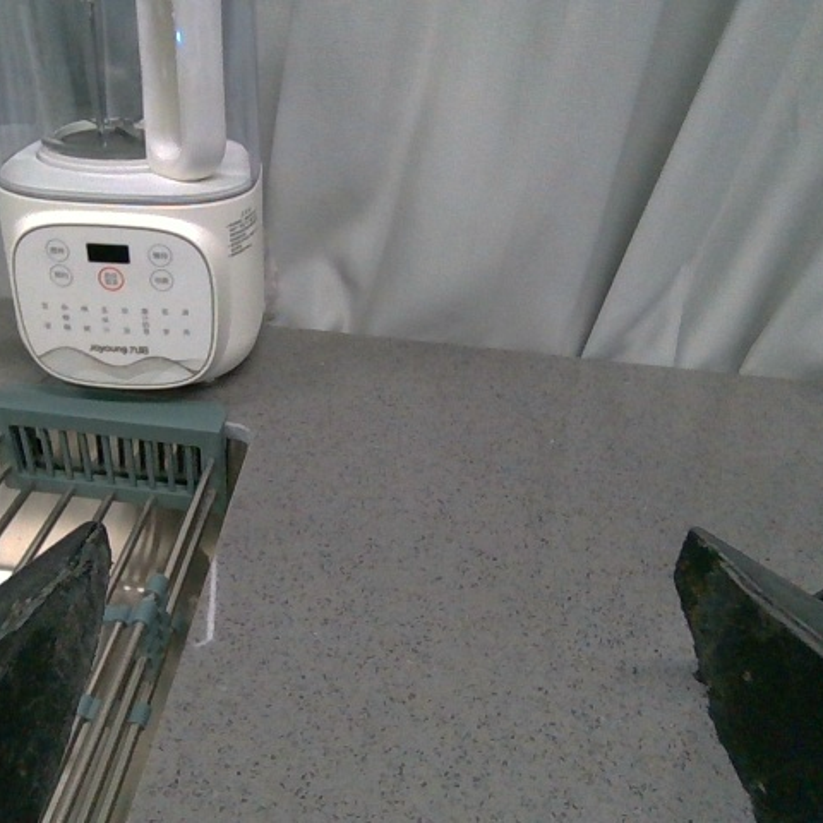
sideways alignment to the white blender at pixel [131, 283] = Left: 15cm
distance camera to the white blender at pixel [131, 283] = 49cm
